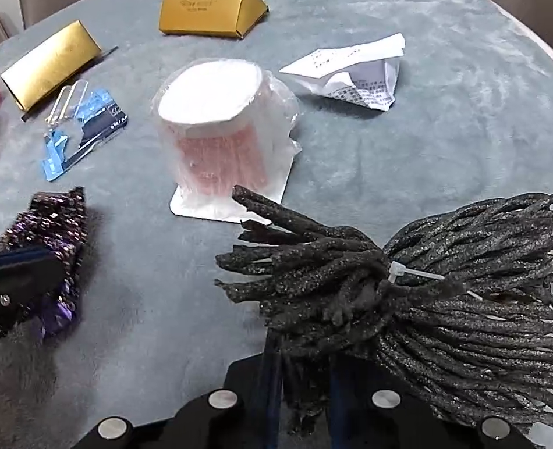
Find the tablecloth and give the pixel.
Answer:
(477,130)

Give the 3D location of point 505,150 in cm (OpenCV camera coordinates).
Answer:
(14.2, -4.8, 18.9)

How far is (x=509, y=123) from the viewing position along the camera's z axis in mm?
201

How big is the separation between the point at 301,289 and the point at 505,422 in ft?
0.225

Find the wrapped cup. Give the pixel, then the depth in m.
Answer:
[218,130], 0.141 m

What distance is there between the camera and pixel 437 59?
0.243 m

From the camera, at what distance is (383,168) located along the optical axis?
0.625 ft

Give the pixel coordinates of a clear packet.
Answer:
(84, 124)

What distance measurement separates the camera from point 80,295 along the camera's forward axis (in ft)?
0.567

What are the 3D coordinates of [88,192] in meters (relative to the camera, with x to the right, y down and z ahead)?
(-0.122, -0.022, 0.210)

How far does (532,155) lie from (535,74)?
0.369 feet

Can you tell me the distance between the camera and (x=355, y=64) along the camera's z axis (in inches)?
7.46

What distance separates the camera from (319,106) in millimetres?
223

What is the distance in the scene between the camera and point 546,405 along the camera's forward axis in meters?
0.090

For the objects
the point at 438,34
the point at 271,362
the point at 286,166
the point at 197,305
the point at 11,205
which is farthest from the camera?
the point at 438,34

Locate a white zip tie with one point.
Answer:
[396,269]

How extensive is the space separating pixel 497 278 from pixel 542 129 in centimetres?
16.9

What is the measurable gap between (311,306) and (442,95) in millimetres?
192

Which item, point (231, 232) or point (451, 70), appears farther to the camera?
point (451, 70)

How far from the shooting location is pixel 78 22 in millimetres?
276

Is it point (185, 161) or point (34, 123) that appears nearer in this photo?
point (185, 161)
